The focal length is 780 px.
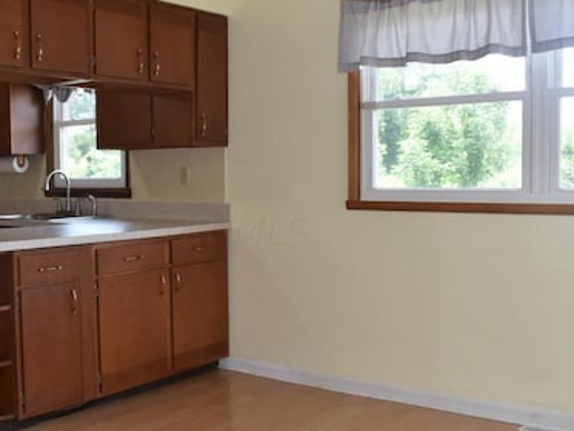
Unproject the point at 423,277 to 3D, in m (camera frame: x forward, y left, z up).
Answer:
(3.92, -0.67, -0.31)

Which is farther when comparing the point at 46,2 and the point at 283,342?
the point at 283,342

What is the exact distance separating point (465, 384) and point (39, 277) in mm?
2090

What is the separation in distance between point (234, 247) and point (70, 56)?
152cm

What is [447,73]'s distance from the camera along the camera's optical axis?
12.6 feet

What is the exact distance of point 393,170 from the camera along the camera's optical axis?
4030mm

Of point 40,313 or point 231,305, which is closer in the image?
point 40,313

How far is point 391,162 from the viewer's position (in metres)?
4.03

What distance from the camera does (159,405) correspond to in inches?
153

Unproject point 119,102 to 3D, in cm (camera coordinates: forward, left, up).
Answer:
(472, 103, 70)

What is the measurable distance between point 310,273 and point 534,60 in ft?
5.16

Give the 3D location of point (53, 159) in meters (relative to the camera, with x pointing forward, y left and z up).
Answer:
(5.45, 1.68, 0.40)

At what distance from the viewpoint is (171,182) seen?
4793mm

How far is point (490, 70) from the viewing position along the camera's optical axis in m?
3.71

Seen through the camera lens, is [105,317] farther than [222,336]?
No

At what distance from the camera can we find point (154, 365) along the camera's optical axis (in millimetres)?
4099

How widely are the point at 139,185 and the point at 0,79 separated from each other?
146 centimetres

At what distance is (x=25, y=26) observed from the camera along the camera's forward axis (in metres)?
3.46

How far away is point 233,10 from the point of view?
14.9 ft

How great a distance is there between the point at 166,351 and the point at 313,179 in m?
1.23

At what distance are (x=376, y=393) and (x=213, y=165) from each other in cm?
161
